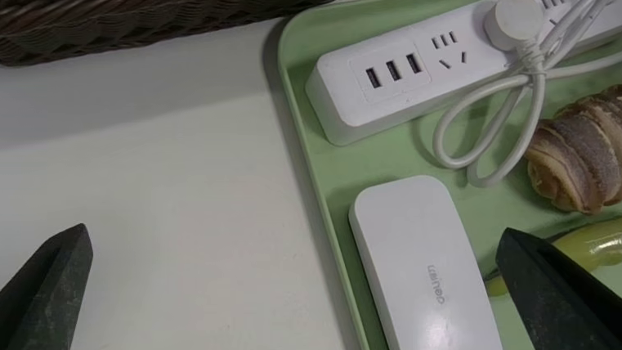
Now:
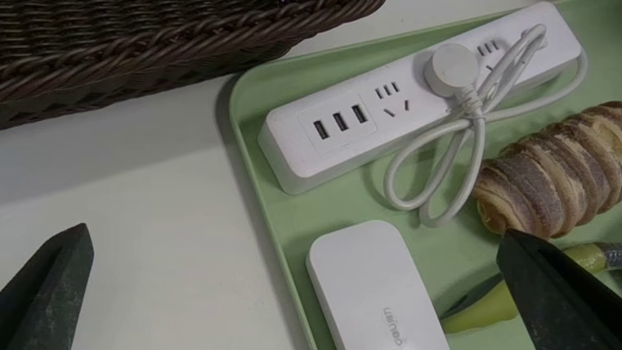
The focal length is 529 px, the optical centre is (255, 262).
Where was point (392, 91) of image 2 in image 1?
[449, 42]
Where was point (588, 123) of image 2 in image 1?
out of view
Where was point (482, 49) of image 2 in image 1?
[547, 1]
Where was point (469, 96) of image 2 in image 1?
[531, 49]
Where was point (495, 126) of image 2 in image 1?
[554, 85]
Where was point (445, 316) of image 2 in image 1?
[489, 277]
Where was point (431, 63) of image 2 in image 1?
[493, 13]
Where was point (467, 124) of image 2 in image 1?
[526, 80]
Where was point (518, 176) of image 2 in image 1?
[576, 137]
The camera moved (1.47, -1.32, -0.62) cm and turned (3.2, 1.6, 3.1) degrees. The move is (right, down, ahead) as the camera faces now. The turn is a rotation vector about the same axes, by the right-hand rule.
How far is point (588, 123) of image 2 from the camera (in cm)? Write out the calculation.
In image 1: out of view, so can't triangulate
Depth ≈ 34.6 cm
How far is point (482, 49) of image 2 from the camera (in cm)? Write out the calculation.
In image 1: (547, 1)
Lens distortion: small
With the camera's turn undone = (547, 1) rotated by (-3.2, -1.6, -3.1) degrees = (508, 26)
Parallax in x = 508 − 482 = 26 px
Pixels from centre = 508 − 255 = 253 px
Depth = (focal length × move right − pixels from centre × move ahead) ÷ parallax = (529 × 1.47 − 253 × (-0.62)) ÷ 26 = (777.63 − (-156.86)) ÷ 26 = 934.49 ÷ 26 = 35.9 cm
